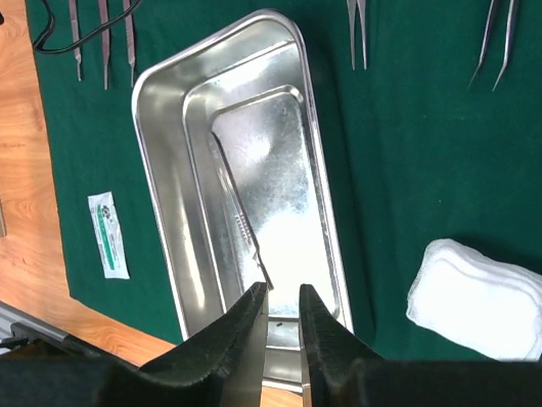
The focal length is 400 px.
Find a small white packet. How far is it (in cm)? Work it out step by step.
Location: (101, 204)
Edges: (99, 195), (118, 279)
Size in the image = √((118 − 99)² + (279 − 195)²) = 86 px
Real size ≈ 9.3 cm
Distance = focal length × real size ÷ size in the image = 400 × 9.3 ÷ 86 = 43.3 cm
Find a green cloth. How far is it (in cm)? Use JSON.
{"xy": [514, 171], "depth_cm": 21.0}
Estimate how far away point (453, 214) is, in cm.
23.2
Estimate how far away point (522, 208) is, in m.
0.211
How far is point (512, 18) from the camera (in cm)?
19.5
